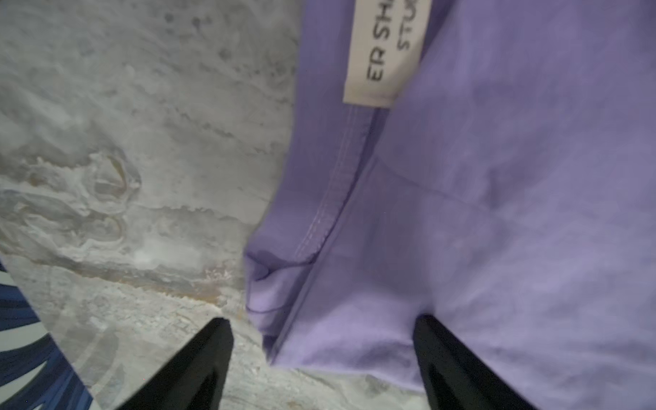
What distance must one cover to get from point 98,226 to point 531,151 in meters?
0.164

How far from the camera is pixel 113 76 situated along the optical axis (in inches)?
2.97

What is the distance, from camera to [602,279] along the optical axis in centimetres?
7.6

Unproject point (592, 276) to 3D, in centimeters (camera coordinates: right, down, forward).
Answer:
(8.1, 2.0, 7.6)

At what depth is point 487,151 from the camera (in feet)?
0.220

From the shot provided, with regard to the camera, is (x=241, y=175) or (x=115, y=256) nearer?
(x=241, y=175)

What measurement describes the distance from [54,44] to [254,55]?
6.9cm

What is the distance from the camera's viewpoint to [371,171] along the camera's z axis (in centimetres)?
7.5

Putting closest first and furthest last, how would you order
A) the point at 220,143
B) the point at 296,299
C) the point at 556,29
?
the point at 556,29
the point at 220,143
the point at 296,299

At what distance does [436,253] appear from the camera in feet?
0.269

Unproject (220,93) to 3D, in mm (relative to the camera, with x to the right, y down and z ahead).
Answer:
(-33, -32, 72)

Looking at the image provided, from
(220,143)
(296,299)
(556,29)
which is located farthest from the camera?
(296,299)

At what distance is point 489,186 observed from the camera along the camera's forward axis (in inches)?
2.79

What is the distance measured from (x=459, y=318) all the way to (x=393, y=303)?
0.079 ft

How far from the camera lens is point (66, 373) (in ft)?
0.716

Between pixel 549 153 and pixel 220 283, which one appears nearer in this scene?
pixel 549 153

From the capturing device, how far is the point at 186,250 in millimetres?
103

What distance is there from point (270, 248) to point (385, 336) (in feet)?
0.193

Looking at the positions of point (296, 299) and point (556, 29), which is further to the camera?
point (296, 299)

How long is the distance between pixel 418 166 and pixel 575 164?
40 millimetres

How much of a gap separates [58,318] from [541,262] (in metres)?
0.246

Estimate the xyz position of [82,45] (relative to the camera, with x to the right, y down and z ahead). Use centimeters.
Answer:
(-7.8, -4.7, 7.3)

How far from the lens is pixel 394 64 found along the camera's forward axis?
60 millimetres
